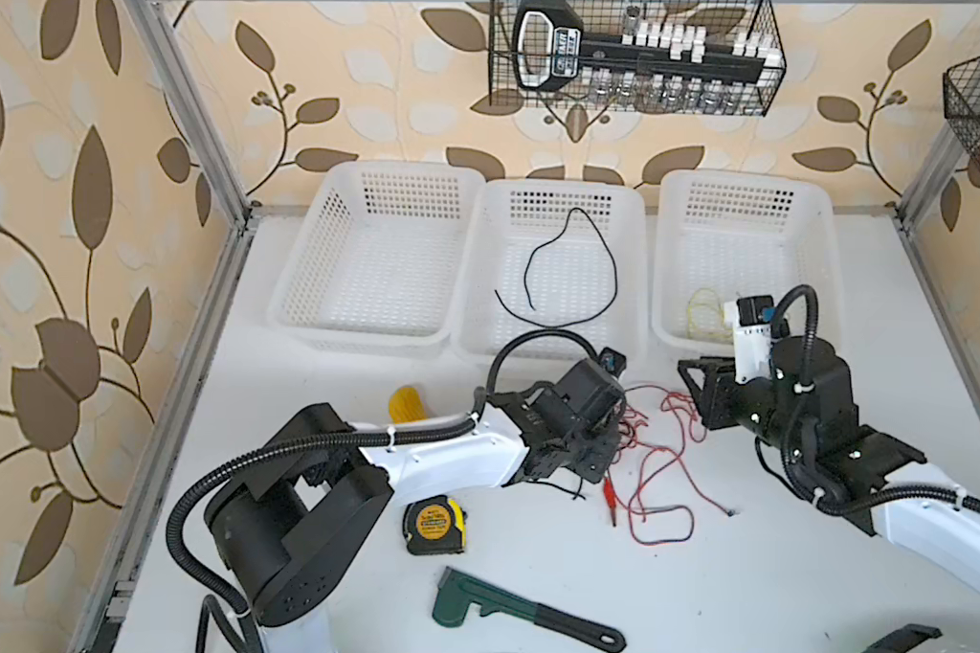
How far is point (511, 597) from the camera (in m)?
0.820
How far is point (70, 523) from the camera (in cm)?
83.4
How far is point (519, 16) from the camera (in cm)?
82.1
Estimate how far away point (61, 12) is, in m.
0.821
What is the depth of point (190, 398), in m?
1.023
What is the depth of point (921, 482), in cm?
57.9
